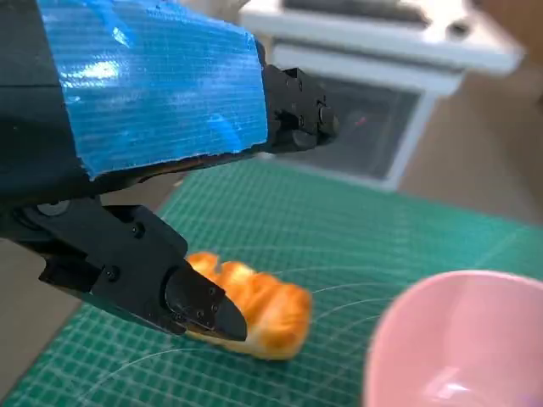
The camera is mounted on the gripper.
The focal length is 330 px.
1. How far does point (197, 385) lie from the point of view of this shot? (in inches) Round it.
9
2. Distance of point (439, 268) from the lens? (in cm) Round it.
34
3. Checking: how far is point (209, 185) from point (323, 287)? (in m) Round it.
0.18
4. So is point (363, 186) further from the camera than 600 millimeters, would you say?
No
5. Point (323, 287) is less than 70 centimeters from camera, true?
Yes
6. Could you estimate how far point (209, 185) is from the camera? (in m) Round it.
0.40
